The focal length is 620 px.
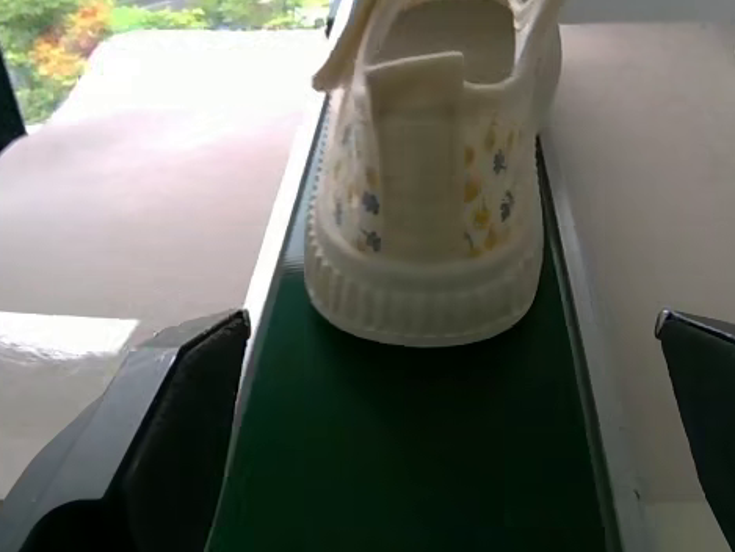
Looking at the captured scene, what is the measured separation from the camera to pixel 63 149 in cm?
35.0

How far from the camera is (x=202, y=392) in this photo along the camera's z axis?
0.081m

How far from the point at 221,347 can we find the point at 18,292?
0.659ft

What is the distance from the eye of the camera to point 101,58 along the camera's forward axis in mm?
455

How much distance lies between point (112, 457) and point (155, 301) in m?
0.186

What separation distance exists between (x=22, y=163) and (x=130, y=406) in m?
0.320

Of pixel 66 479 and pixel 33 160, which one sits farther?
pixel 33 160

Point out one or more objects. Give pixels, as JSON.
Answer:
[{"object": "green conveyor belt", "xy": [420, 521]}]

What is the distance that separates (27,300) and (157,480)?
0.696 ft

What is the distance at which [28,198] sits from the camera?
31.1 cm

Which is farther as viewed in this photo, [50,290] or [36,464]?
[50,290]

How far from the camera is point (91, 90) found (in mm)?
414

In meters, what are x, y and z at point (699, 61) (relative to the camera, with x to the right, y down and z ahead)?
(0.223, -0.144, 0.406)

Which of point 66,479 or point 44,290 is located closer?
point 66,479

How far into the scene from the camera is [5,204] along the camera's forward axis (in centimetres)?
30.8

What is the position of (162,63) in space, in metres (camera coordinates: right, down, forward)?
(-0.141, -0.146, 0.439)

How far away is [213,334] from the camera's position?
8.9 cm

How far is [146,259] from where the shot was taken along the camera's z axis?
0.265 m
